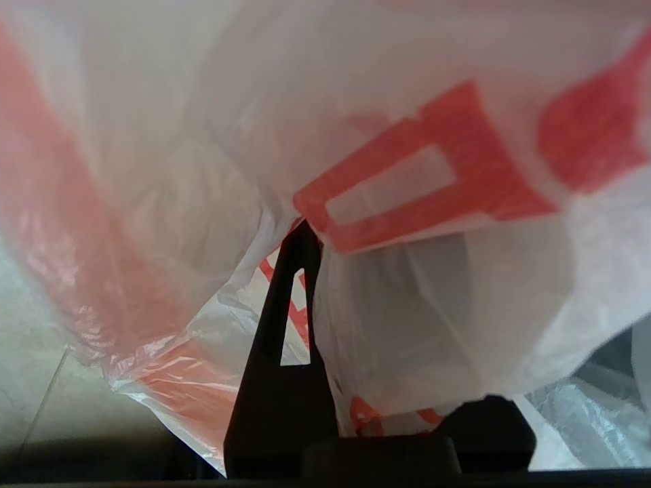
Comparing how far the point at column 99, row 417 and the point at column 27, row 366 are from the camera, the farther is the point at column 99, row 417.
The range from the camera to the point at column 102, row 400 is 0.480 metres.
Along the camera's viewing axis, the point at column 60, row 396 is 0.460 metres out.
The point at column 92, row 412 is at a depth of 0.491 metres.
